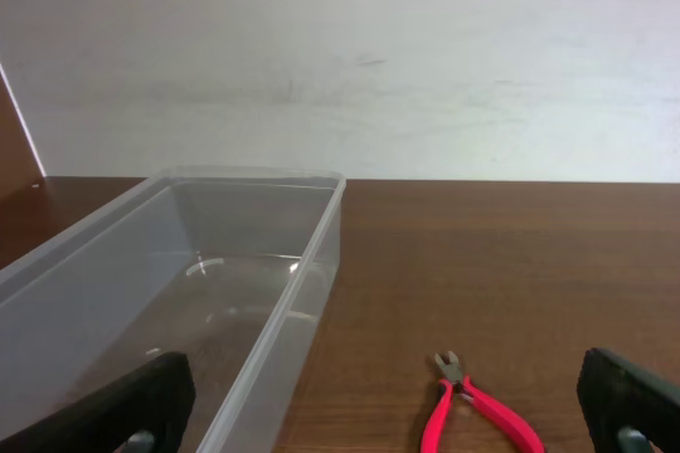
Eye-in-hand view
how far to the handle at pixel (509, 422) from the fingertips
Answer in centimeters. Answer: About 21 centimeters.
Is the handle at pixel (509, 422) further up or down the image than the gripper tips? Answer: In the image, the handle at pixel (509, 422) appears further down.
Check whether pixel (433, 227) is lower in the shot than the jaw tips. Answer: No.
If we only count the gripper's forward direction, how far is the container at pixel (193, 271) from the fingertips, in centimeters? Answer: The container at pixel (193, 271): 29 centimeters.
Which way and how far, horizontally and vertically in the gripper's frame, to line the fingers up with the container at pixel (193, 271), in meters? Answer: You'd move 0.20 meters to the left and 0.16 meters down.
